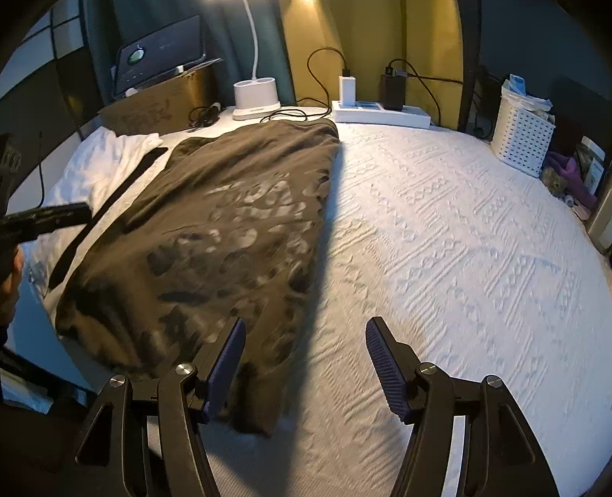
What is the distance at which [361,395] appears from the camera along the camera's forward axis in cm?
12.3

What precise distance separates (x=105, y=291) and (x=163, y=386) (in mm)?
145

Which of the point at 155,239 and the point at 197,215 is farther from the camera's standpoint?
the point at 197,215

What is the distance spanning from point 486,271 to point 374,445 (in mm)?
169

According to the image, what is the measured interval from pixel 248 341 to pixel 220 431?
66mm

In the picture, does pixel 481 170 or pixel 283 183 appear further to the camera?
pixel 481 170

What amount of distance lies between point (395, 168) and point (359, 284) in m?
0.18

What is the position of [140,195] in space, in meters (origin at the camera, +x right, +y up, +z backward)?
(-0.205, 0.069, -0.241)

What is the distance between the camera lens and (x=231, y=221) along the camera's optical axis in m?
0.20

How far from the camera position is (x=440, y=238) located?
197 mm

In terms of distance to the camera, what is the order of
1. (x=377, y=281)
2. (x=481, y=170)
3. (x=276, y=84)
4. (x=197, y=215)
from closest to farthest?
(x=377, y=281)
(x=197, y=215)
(x=481, y=170)
(x=276, y=84)

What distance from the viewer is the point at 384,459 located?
93mm

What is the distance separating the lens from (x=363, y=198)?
0.24m

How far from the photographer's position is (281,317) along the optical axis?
14.2 cm

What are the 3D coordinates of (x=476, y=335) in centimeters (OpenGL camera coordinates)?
(12.6, -6.2, -13.4)

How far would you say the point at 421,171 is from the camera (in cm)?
27.3

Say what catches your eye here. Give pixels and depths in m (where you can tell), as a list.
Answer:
- bare cover (463, 247): 0.187 m
- white basket (522, 131)

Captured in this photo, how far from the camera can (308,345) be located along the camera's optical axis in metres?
0.15
